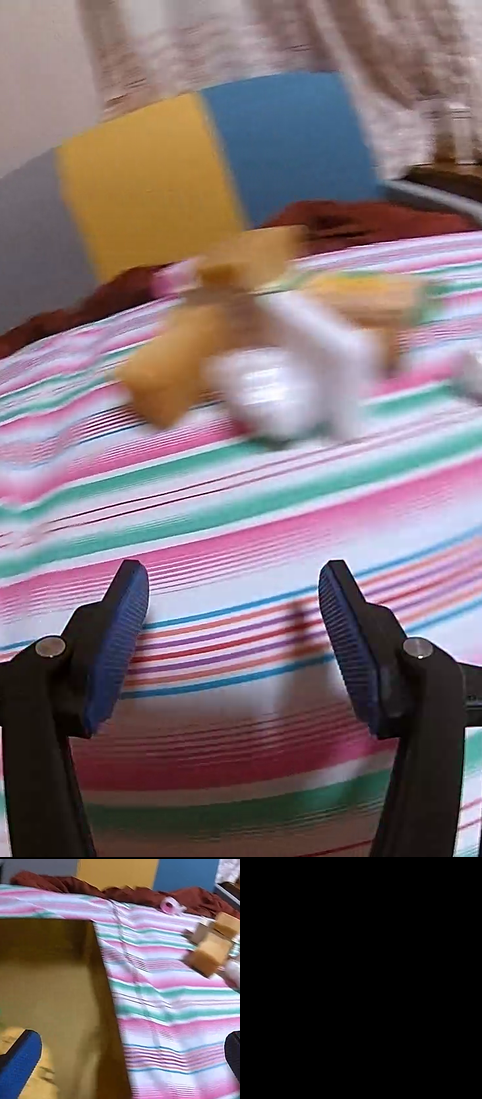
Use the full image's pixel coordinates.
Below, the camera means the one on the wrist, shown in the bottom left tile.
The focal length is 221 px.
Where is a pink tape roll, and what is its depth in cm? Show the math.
Location: (171, 904)
Edges: (161, 901), (181, 913)
Apparent size = sqrt((181 - 161)^2 + (913 - 901)^2) = 23 px
Real size: about 6.2 cm
Distance from the camera = focal length * real size / apparent size = 221 * 6.2 / 23 = 59.6 cm
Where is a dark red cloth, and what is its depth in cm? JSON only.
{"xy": [134, 892], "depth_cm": 57.8}
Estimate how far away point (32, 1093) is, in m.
0.139
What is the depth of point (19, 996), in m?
0.256
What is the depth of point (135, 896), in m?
0.577
